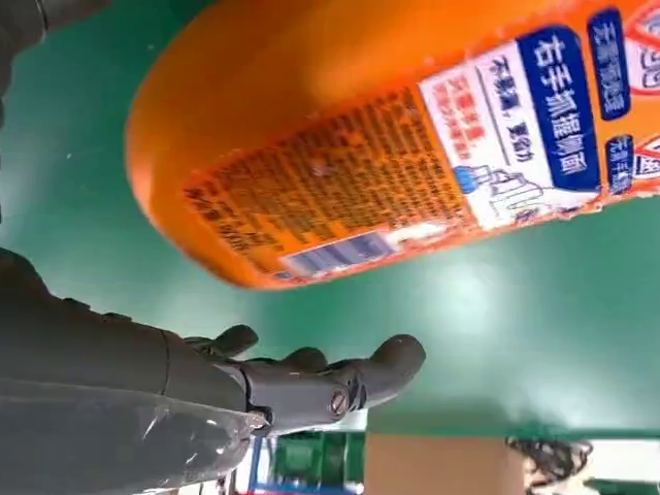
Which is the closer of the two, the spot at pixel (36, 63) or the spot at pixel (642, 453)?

The spot at pixel (36, 63)

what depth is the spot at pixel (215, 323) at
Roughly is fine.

About 37 centimeters

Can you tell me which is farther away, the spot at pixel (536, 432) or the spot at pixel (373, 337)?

The spot at pixel (536, 432)

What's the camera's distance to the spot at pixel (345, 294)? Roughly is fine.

About 30 centimeters

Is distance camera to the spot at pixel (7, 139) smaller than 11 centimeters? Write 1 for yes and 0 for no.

0

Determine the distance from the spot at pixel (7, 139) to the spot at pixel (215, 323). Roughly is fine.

About 22 centimeters

